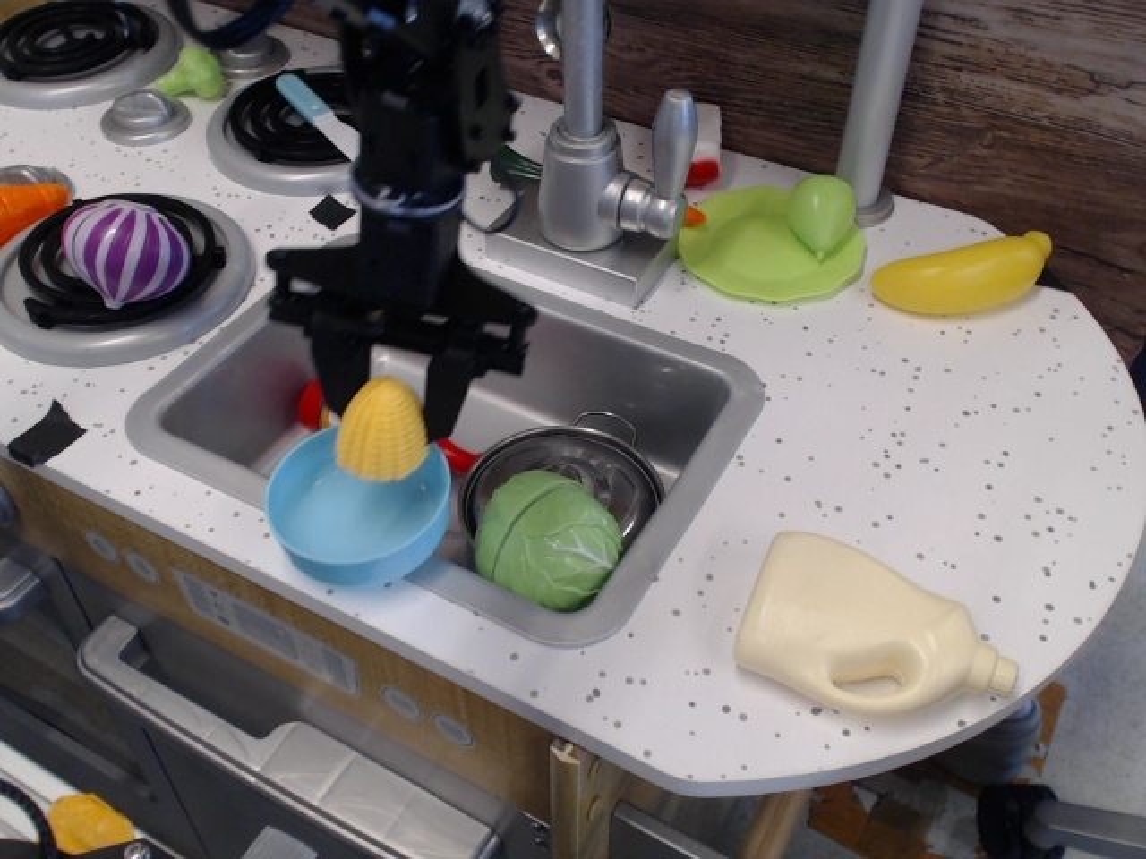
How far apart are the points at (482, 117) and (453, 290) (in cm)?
7.4
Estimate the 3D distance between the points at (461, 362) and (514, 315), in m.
0.027
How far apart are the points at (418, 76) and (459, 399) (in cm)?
12.2
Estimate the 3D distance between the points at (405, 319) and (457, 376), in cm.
3.1
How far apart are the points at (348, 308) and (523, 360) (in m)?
0.070
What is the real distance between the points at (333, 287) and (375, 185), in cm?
4.8
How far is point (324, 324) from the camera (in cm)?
40.1
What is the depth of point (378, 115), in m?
0.346
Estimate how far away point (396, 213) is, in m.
0.357
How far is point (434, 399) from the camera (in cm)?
41.9
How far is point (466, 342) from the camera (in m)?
0.405
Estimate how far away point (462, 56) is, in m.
0.320
